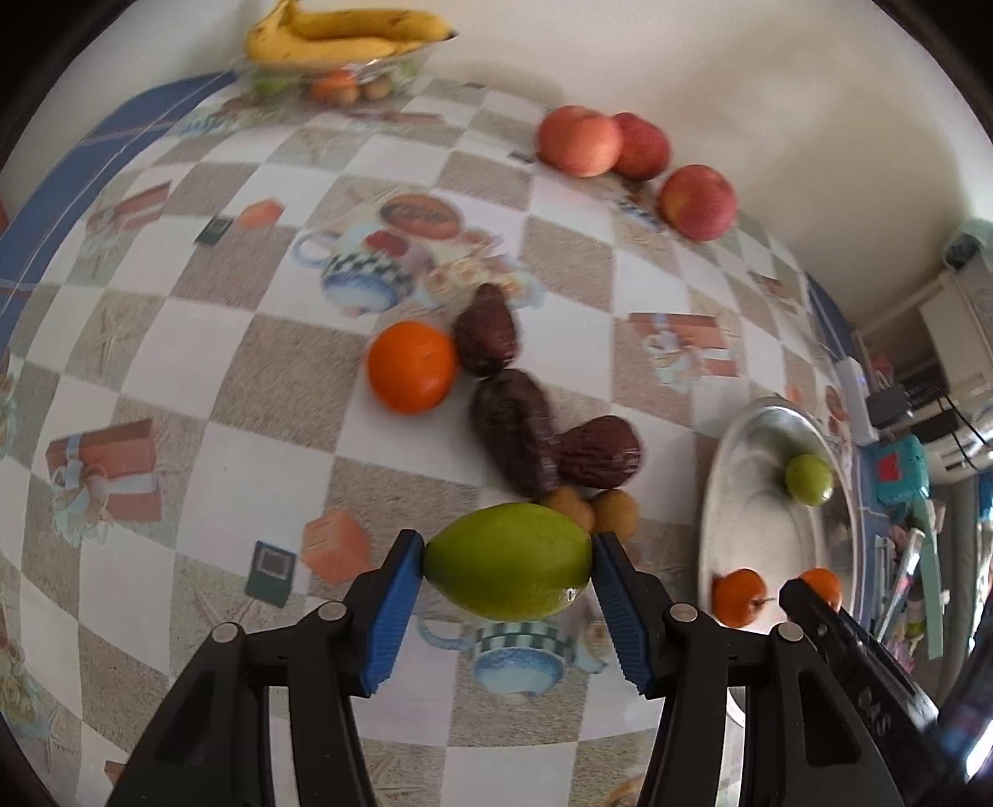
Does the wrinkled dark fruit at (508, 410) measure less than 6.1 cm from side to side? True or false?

true

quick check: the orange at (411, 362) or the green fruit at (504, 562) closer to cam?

the green fruit

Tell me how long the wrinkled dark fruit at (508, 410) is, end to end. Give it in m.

0.054 m

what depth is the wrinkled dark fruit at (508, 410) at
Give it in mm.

148 mm

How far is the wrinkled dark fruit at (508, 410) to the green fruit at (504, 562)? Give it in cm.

6.5 cm

